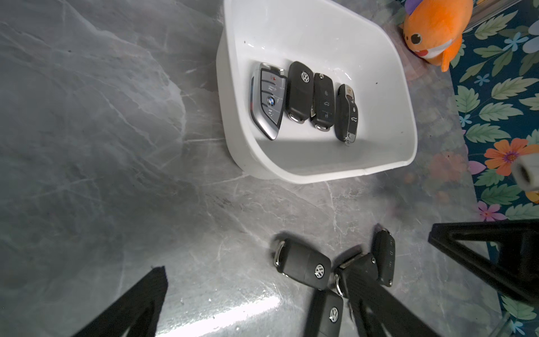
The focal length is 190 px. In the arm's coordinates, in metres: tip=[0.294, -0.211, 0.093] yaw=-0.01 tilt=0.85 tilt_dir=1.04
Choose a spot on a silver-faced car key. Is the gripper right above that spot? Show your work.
Silver-faced car key: pixel (268, 81)
Spot straight below the gripper: (216, 252)
Gap right in the image: about 0.038 m
Gap up in the image: about 0.157 m
Image right, in the arm's axes = (cos(yaw), sin(yaw)) = (cos(-0.01), sin(-0.01)) = (1.000, -0.010)
Image up, in the arm's axes = (-sin(yaw), cos(yaw)) = (0.010, 1.000)
Move = gap right * image right + gap up * image up = 0.038 * (1.000, -0.010) + 0.157 * (0.010, 1.000) = (0.040, 0.157) m
Goal = tip + move = (0.294, -0.211) + (0.040, 0.157) = (0.334, -0.054) m
Distance to move = sqrt(0.040^2 + 0.157^2) = 0.162 m
Lined up (within 0.02 m)? 0.162 >= 0.02, so no
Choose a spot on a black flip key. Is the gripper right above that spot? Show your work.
Black flip key: pixel (300, 89)
Spot straight below the gripper: (216, 252)
Gap right in the image: about 0.080 m
Gap up in the image: about 0.161 m
Image right, in the arm's axes = (cos(yaw), sin(yaw)) = (cos(-0.01), sin(-0.01)) = (1.000, -0.010)
Image up, in the arm's axes = (-sin(yaw), cos(yaw)) = (0.010, 1.000)
Move = gap right * image right + gap up * image up = 0.080 * (1.000, -0.010) + 0.161 * (0.010, 1.000) = (0.082, 0.160) m
Goal = tip + move = (0.294, -0.211) + (0.082, 0.160) = (0.376, -0.051) m
Distance to move = sqrt(0.082^2 + 0.160^2) = 0.180 m
Lined up (within 0.02 m)? 0.180 >= 0.02, so no
